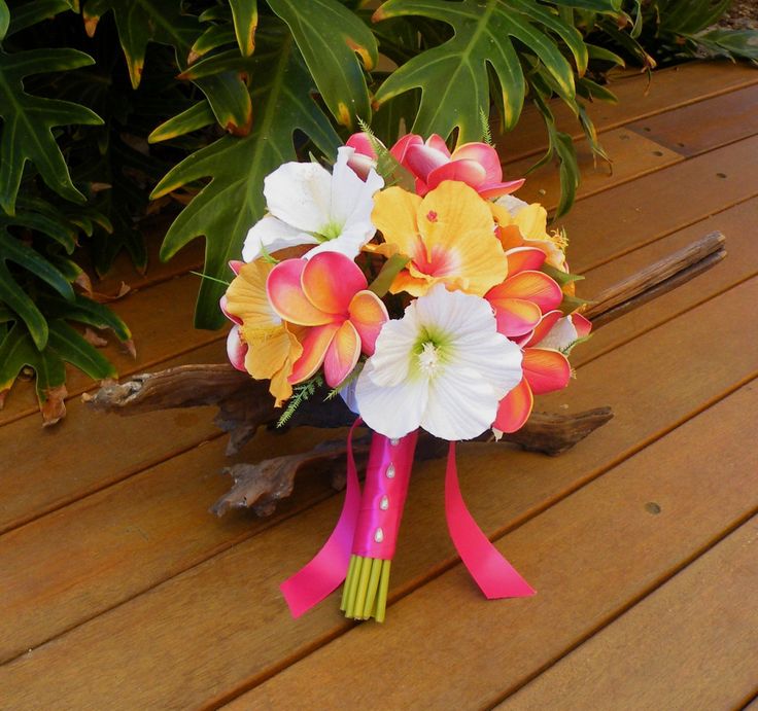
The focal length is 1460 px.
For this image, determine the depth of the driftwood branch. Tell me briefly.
41.0 in or so.

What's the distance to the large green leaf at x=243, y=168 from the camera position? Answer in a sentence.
It's 45.9 in away.

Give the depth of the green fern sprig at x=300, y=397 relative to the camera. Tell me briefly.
Roughly 36.7 in.

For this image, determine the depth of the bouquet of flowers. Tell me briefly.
Somewhere near 34.9 in.

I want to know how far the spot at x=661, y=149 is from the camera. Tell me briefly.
Depth: 66.2 in.

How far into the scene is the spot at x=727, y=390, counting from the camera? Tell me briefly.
Estimated at 48.4 in.

